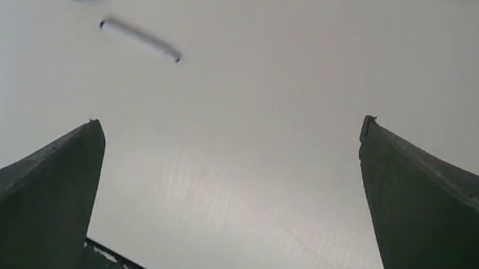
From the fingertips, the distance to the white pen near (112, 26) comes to 11.2 inches.
